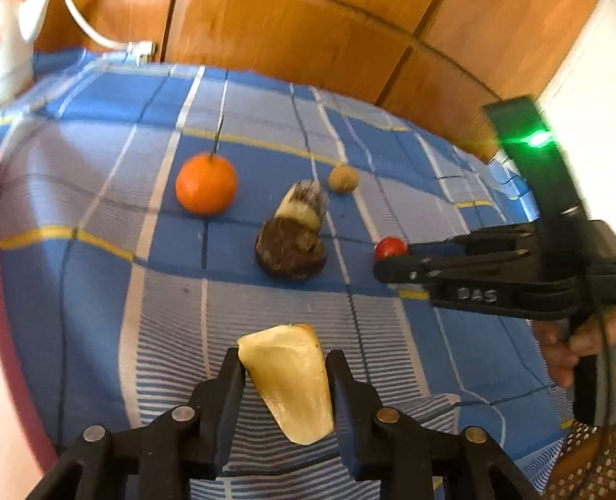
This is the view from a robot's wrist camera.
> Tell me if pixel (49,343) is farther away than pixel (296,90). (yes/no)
no
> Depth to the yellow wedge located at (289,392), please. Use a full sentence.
The yellow wedge located at (289,392) is at a depth of 4.1 in.
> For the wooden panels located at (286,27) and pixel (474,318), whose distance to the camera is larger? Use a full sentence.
Between the wooden panels located at (286,27) and pixel (474,318), the more distant from the lens is the wooden panels located at (286,27).
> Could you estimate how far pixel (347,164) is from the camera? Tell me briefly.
In camera coordinates, pixel (347,164) has a depth of 12.4 in.
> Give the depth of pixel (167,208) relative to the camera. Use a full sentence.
Relative to the camera, pixel (167,208) sits at a depth of 7.3 in.
